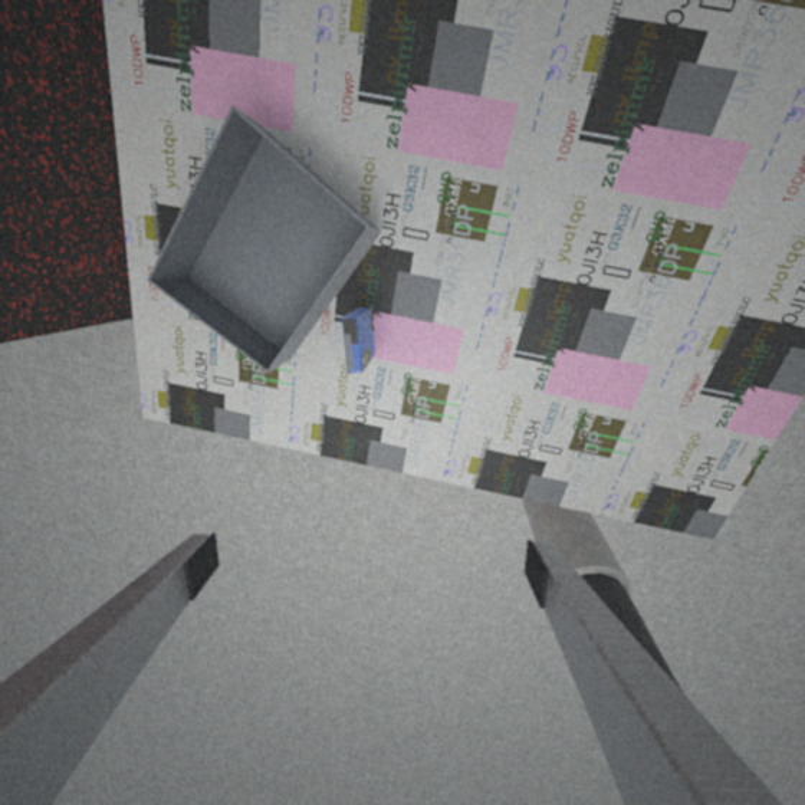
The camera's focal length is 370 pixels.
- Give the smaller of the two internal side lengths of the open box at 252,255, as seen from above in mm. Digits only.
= 125
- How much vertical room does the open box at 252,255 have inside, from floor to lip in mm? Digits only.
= 52
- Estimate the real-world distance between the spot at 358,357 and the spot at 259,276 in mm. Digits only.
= 143
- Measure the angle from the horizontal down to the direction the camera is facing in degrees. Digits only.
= 68
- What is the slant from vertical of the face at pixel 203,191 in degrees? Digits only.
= 0
